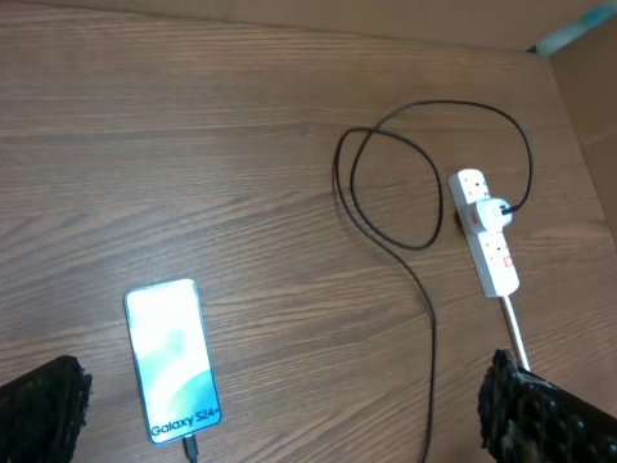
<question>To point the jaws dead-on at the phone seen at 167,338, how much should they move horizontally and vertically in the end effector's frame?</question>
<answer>Left 13.0 cm, then down 22.5 cm.</answer>
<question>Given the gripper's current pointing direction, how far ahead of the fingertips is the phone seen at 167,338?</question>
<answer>27.7 cm.</answer>
